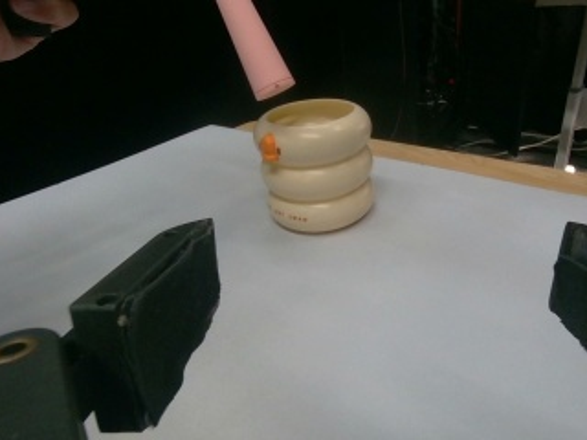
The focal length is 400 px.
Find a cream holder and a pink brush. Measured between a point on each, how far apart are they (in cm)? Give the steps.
Cream holder: at (310, 132), depth: about 31.1 cm
Pink brush: at (270, 77), depth: about 27.3 cm
Gap across the image: about 3.9 cm
Depth gap = 31.1 - 27.3 = 3.8 cm
Distance = sqrt(gap across the image^2 + depth gap^2) = sqrt(3.9^2 + 3.8^2) = 5.4 cm
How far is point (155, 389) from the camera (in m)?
0.07
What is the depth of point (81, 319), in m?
0.06
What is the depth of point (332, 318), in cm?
26.9
